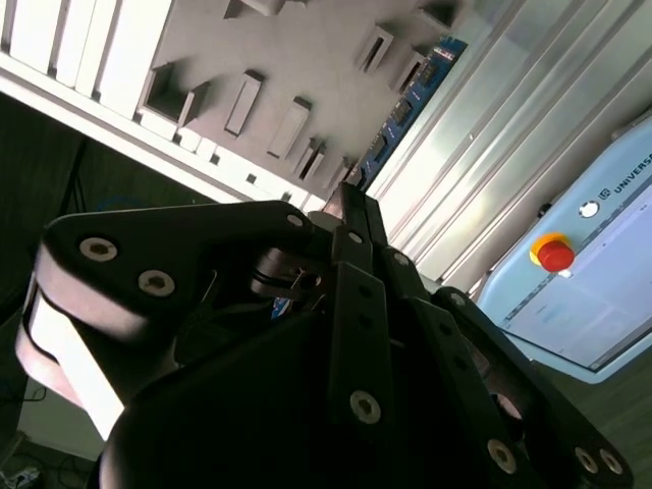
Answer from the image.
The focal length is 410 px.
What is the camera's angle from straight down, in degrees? 32 deg
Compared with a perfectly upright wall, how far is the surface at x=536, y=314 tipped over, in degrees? 86 deg
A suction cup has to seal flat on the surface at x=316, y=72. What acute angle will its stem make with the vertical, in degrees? 1 deg
